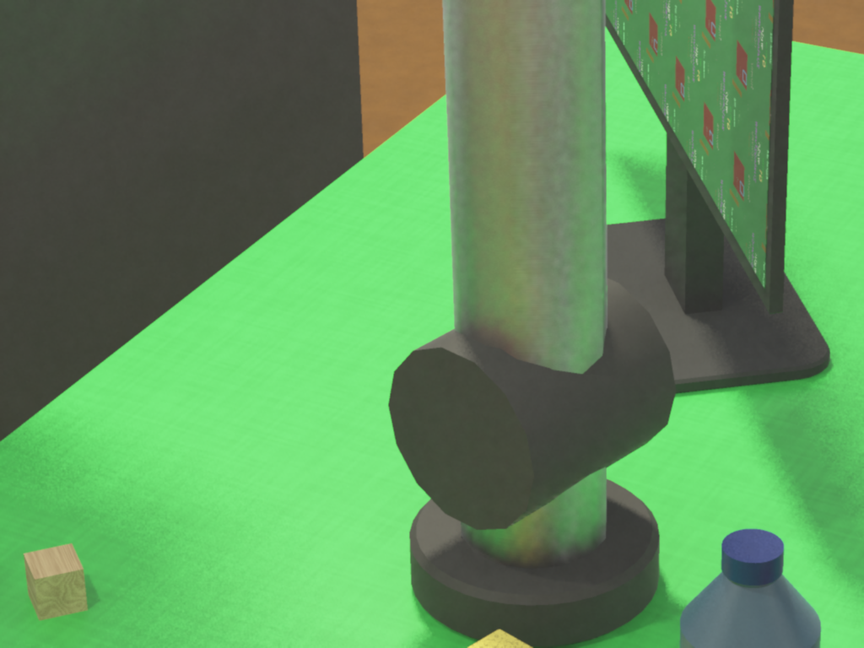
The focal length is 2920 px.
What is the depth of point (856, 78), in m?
2.224
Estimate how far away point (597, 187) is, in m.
1.504
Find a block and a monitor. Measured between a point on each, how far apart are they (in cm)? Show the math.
Block: at (56, 581), depth ≈ 161.5 cm
Monitor: at (742, 177), depth ≈ 166.0 cm
Difference across the image ≈ 44.6 cm
Depth difference = 166.0 - 161.5 = 4.5 cm
Total distance = √(difference across the image² + depth difference²) = √(44.6² + 4.5²) = 44.8 cm
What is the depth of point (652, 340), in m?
1.577
